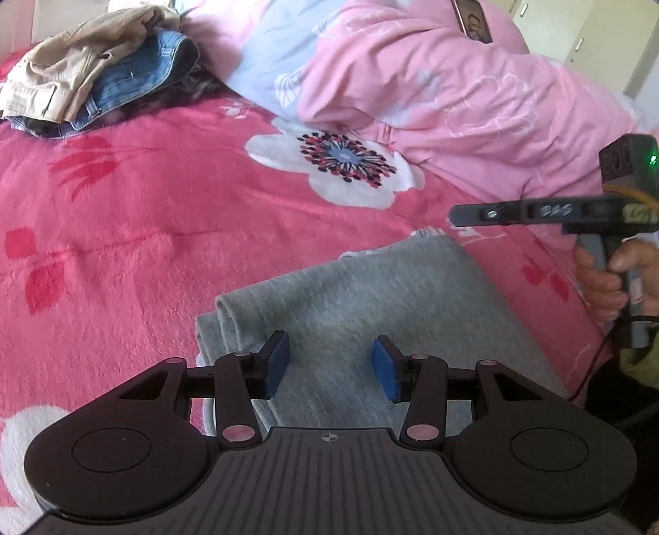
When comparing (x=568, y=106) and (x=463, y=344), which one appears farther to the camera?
(x=568, y=106)

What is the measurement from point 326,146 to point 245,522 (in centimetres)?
39.8

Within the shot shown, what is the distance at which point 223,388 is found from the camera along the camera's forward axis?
80 millimetres

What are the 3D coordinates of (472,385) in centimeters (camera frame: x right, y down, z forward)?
(4.7, 3.8, 8.9)

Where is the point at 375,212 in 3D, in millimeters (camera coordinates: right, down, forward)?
(47, -56, 313)

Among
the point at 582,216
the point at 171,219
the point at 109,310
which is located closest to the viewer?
the point at 582,216

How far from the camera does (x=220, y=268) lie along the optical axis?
0.718 feet

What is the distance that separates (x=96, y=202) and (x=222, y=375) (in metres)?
0.243

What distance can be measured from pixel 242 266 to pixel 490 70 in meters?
0.327

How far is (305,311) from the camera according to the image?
0.153 metres

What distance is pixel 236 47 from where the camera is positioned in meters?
0.363

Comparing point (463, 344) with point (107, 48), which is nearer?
point (463, 344)

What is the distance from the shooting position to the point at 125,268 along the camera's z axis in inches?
7.73

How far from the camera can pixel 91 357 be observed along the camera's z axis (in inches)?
5.99

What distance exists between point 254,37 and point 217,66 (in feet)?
0.245

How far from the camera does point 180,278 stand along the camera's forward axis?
0.672ft

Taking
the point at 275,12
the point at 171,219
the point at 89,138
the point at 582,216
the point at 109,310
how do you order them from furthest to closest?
the point at 275,12, the point at 89,138, the point at 171,219, the point at 109,310, the point at 582,216

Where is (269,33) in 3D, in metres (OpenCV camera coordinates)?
(-0.084, -0.327, 0.341)

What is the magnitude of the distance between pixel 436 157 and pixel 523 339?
28.2 cm

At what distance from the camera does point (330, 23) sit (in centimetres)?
30.3

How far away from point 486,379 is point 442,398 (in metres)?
0.018

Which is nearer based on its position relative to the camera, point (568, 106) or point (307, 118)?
point (568, 106)

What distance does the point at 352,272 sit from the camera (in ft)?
0.575
